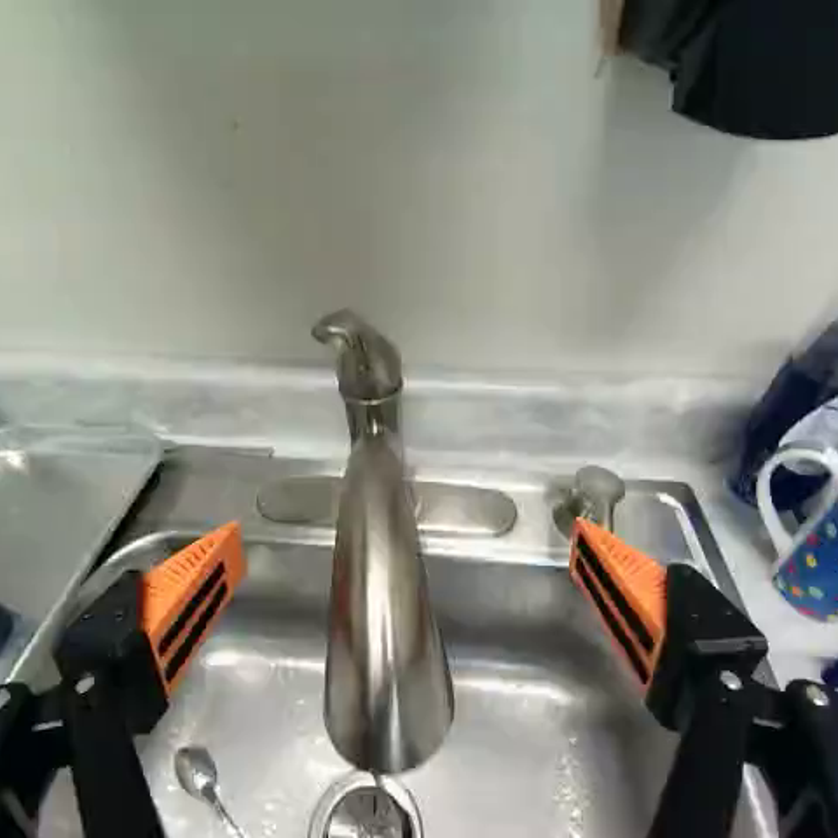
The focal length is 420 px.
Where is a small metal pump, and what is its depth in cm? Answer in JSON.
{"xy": [594, 493], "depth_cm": 36.0}
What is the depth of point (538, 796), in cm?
41.8
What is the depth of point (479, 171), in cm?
29.7
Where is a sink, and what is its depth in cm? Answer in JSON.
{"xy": [493, 699], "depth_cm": 47.8}
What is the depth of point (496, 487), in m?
0.433
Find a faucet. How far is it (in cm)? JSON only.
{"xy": [383, 648], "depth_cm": 15.1}
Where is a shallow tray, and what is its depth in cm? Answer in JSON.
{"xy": [44, 496], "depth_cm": 44.5}
